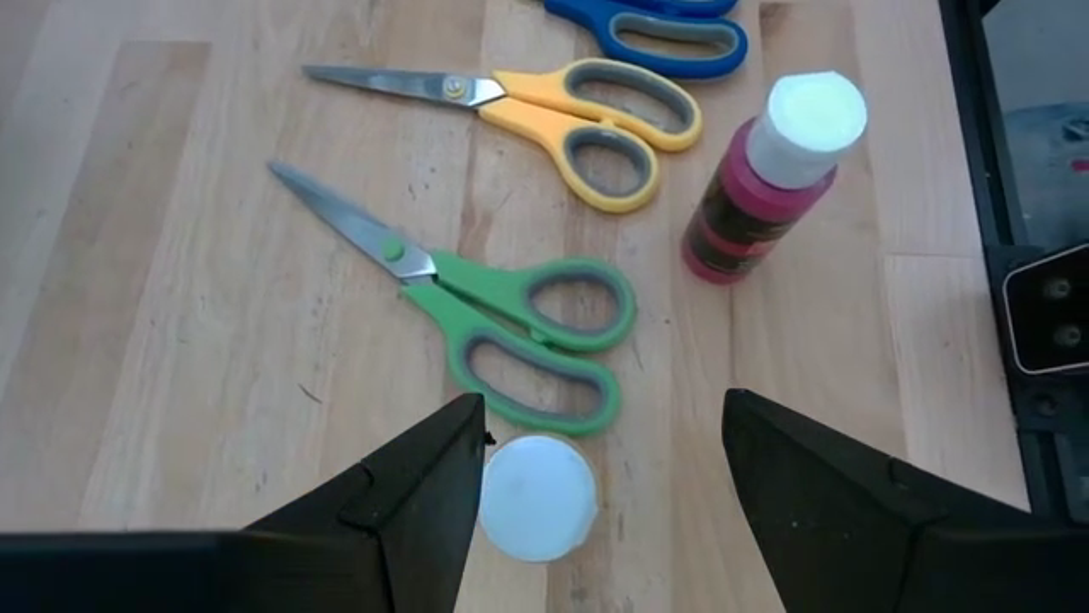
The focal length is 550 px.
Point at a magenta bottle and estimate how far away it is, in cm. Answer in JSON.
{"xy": [773, 177], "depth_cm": 16.1}
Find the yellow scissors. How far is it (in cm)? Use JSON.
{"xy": [535, 104], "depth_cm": 25.7}
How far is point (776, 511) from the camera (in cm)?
8.5
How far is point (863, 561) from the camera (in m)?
0.065
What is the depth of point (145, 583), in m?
0.036
